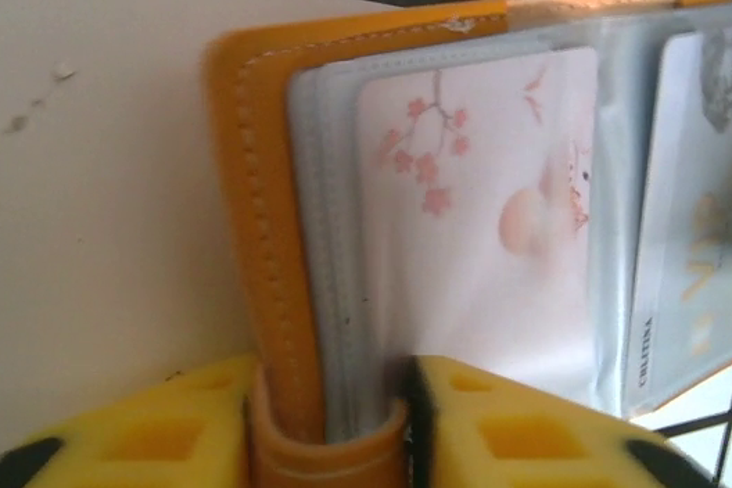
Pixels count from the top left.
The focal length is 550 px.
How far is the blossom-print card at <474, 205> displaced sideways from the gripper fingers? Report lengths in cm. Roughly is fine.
Right 2 centimeters
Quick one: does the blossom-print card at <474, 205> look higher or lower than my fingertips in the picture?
Higher
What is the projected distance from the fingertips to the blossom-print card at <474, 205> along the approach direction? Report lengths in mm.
10 millimeters
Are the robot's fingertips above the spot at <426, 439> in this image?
Yes
